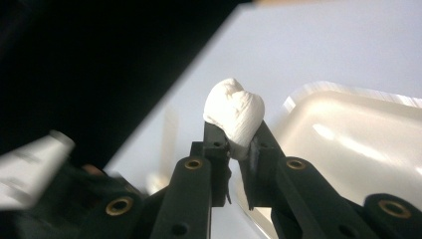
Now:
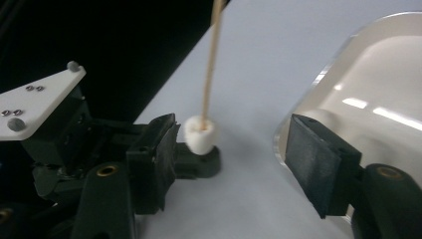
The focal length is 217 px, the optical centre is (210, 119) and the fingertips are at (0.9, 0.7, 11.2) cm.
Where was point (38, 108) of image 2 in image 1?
[38, 179]
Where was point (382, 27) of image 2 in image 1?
[311, 98]
